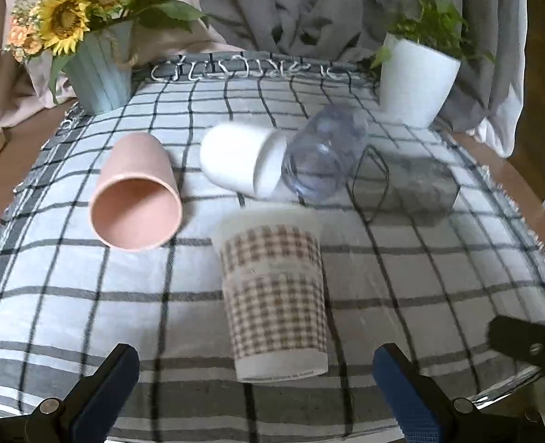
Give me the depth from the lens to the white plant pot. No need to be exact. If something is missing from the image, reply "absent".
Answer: 0.39 m
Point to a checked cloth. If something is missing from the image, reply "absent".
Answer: <73, 303>
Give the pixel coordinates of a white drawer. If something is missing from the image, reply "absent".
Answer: absent
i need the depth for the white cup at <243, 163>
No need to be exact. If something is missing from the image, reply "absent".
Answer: 0.23 m
